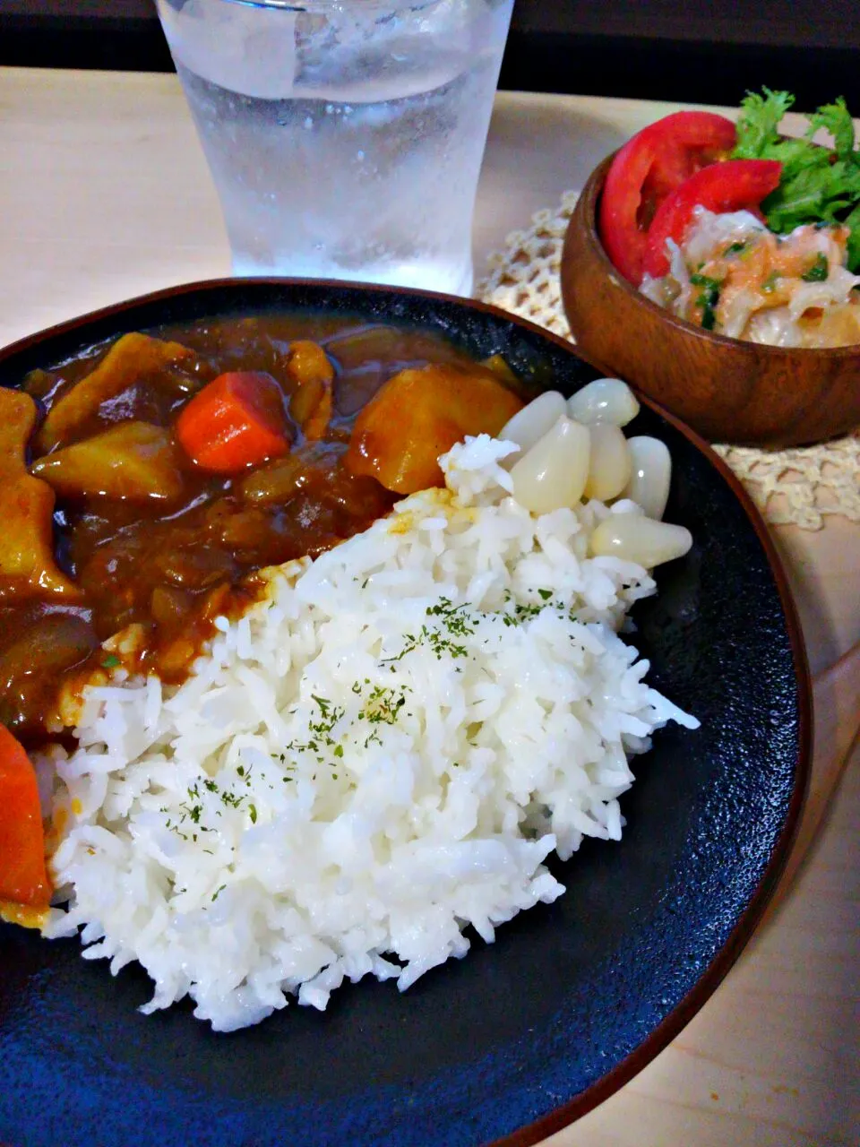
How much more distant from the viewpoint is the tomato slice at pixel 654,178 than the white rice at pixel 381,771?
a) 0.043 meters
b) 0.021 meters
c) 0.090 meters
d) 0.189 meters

c

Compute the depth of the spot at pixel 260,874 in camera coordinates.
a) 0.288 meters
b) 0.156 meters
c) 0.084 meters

a

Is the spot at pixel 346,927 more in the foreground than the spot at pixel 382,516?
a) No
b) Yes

b

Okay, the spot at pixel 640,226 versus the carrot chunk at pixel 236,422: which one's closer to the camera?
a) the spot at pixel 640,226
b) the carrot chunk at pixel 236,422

b

